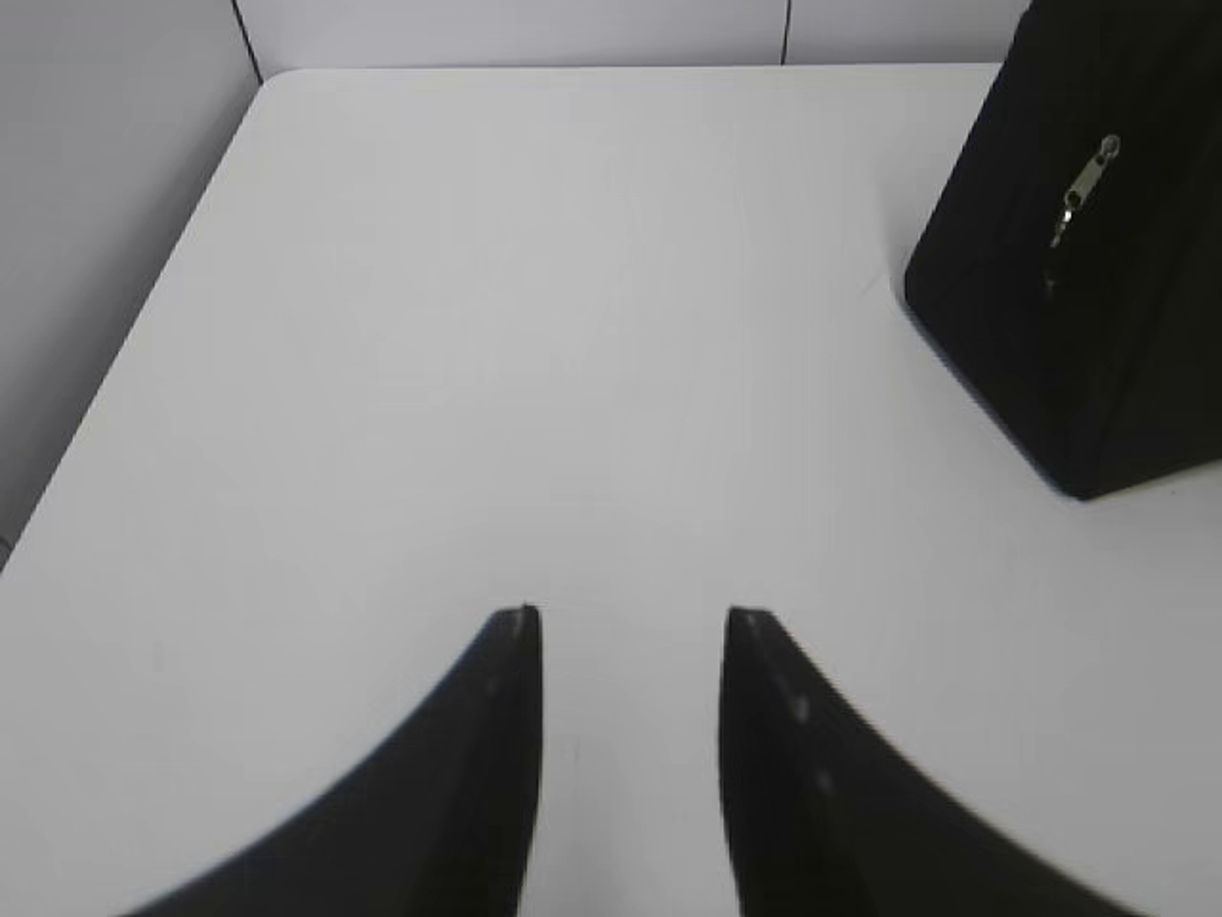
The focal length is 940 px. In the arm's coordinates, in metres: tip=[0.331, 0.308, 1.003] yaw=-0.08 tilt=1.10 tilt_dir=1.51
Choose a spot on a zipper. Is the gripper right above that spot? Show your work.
Zipper: pixel (1085, 186)
Going straight down, the gripper lands: below the image
Gap right in the image: about 0.173 m
Gap up in the image: about 0.254 m
Image right, in the arm's axes = (cos(yaw), sin(yaw)) = (cos(-0.08), sin(-0.08)) = (0.997, -0.080)
Image up, in the arm's axes = (-sin(yaw), cos(yaw)) = (0.080, 0.997)
Move = gap right * image right + gap up * image up = 0.173 * (0.997, -0.080) + 0.254 * (0.080, 0.997) = (0.193, 0.239) m
New position = tip + move = (0.331, 0.308) + (0.193, 0.239) = (0.524, 0.547) m
Length of the move = sqrt(0.193^2 + 0.239^2) = 0.307 m
Lined up (within 0.02 m)? 0.307 >= 0.02, so no
